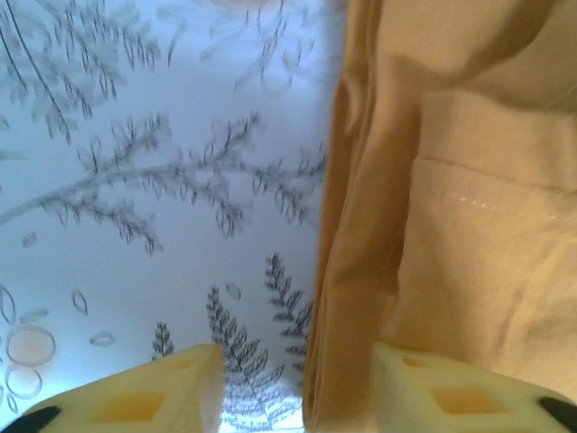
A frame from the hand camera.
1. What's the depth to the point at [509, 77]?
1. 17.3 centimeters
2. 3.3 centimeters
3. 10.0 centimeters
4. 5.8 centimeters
3
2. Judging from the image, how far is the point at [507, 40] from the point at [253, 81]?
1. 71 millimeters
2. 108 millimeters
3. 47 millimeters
1
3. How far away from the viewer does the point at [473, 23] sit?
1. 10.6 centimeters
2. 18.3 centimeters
1
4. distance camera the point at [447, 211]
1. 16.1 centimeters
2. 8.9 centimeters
2
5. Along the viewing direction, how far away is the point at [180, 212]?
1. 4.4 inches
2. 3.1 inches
1
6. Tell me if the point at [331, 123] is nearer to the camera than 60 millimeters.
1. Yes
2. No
2
